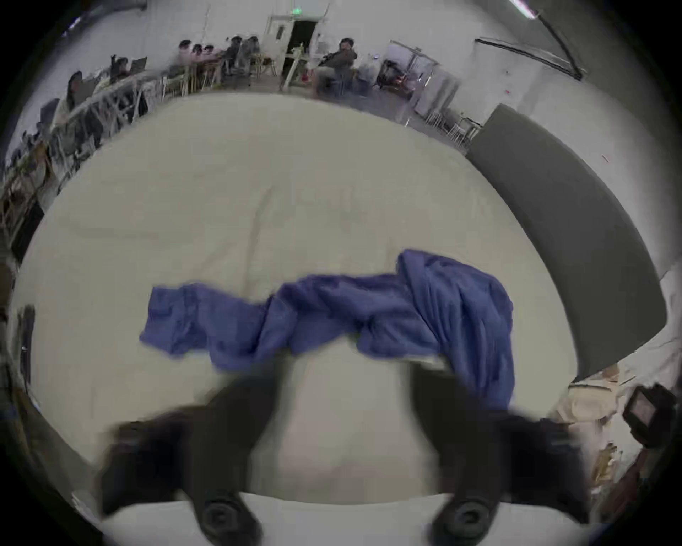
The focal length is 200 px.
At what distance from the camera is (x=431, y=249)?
362 mm

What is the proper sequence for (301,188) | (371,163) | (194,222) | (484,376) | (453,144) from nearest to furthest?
(484,376) < (194,222) < (301,188) < (371,163) < (453,144)

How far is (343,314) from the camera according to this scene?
216 mm

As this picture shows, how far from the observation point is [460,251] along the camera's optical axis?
390 mm

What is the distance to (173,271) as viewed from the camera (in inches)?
8.33

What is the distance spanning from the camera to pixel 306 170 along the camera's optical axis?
38.9cm

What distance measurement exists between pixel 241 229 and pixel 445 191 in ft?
1.871

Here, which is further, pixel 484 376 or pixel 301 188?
pixel 301 188

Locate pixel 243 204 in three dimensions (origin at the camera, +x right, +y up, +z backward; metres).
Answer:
(-0.164, 0.116, -0.298)

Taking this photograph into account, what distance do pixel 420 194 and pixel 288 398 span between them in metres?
0.508

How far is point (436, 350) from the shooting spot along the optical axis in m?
0.185

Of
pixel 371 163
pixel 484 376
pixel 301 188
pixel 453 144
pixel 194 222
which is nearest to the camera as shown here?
pixel 484 376

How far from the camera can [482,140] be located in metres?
0.885

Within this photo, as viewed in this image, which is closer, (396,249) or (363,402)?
(363,402)

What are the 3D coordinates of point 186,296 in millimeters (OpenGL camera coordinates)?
(-189, -27, -199)

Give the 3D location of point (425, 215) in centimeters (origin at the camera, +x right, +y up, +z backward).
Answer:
(18.8, 13.2, -42.0)

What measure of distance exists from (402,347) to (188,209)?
382mm

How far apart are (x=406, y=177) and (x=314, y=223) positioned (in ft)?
1.144

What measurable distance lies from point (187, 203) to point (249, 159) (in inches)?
6.92

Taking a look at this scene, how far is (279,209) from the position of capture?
312mm

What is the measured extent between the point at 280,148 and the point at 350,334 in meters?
0.455

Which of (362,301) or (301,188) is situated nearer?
(362,301)

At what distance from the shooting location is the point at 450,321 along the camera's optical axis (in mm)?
225
